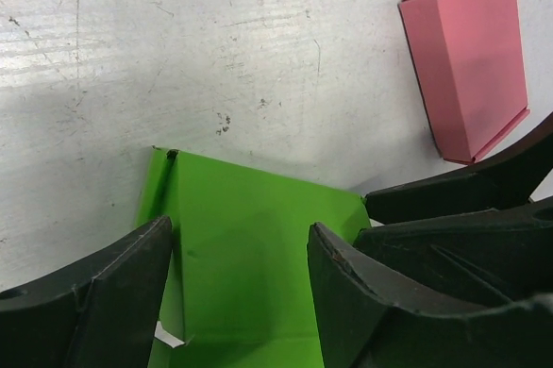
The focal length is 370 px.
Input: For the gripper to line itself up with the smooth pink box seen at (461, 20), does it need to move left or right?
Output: right
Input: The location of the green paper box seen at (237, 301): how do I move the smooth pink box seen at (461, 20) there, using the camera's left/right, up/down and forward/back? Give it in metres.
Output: left 0.140, down 0.151 and back 0.090
